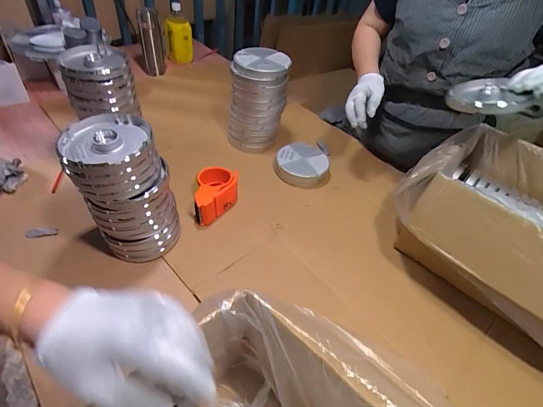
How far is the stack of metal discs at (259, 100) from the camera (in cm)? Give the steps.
Edge pixels: (262, 47), (247, 152)
True span ≈ 27.9 cm
Span in pixels = sqrt((262 - 247)^2 + (152 - 47)^2) = 106 px
Focal length ≈ 330 px
Distance from the camera = focal length * true span / span in pixels = 330 * 27.9 / 106 = 86.9 cm
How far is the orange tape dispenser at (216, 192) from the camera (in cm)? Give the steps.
Edge pixels: (210, 166), (210, 224)
True span ≈ 12.7 cm
Span in pixels = 224 - 166 = 58 px
Distance from the camera = focal length * true span / span in pixels = 330 * 12.7 / 58 = 72.3 cm
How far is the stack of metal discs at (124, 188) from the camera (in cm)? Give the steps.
Edge pixels: (92, 116), (154, 259)
True span ≈ 28.0 cm
Span in pixels = sqrt((154 - 92)^2 + (259 - 116)^2) = 156 px
Distance from the camera = focal length * true span / span in pixels = 330 * 28.0 / 156 = 59.2 cm
